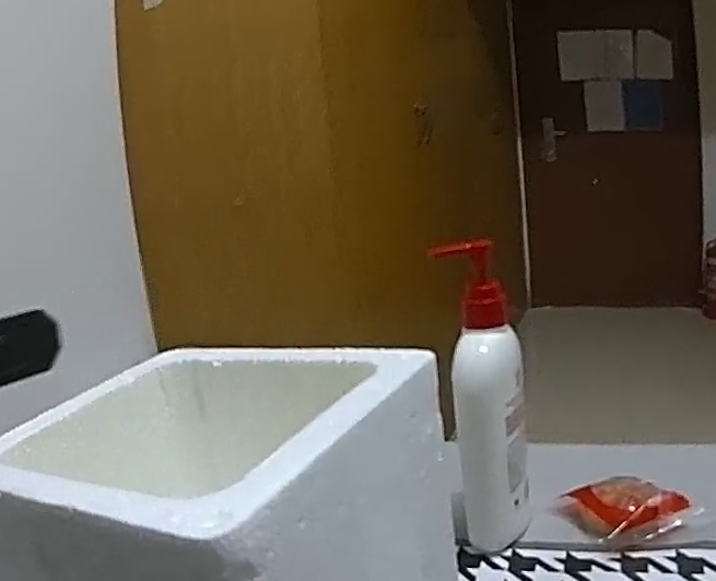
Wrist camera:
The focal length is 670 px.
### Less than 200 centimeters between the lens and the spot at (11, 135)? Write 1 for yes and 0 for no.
1

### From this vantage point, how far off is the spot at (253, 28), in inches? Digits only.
58.9

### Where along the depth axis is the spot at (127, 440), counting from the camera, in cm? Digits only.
34.6

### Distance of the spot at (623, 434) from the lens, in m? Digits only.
2.165

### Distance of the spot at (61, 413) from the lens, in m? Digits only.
0.317

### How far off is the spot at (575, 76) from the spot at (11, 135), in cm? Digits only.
310.5

